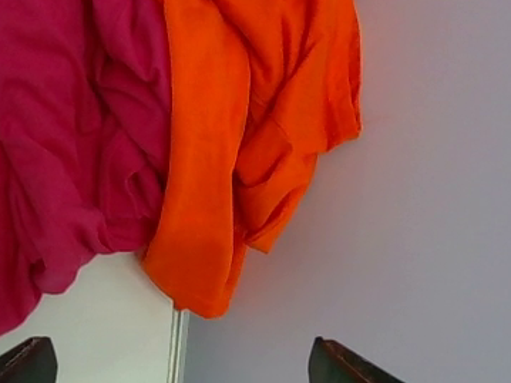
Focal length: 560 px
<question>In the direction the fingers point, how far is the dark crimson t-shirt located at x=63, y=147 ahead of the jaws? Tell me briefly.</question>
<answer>About 189 mm along the axis.</answer>
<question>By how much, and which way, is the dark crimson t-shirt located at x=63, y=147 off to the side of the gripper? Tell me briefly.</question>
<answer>Maybe 69 mm left.</answer>
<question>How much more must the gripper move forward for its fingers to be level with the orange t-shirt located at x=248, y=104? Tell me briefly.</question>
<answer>Roughly 248 mm ahead of the tips.</answer>
